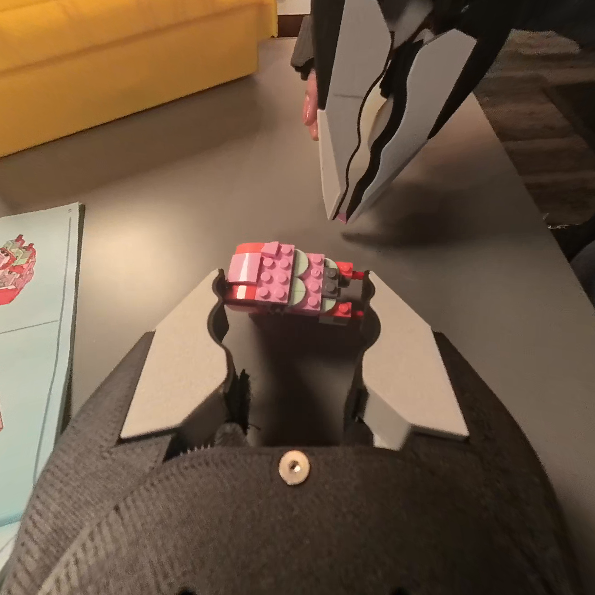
camera depth of the booklet at pixel <35, 322>	15.7 centimetres
farther from camera (the point at <64, 287> vs the pink-and-red brick model at pixel <286, 283>)	The point at <64, 287>
the point at <249, 101> z-depth	24.5 centimetres
the shiny metal screw at pixel <293, 467> distance from viewpoint	5.2 centimetres
the sofa at pixel <112, 58> depth (from camera)	19.2 centimetres
the table at pixel <161, 199> distance to camera	19.7 centimetres
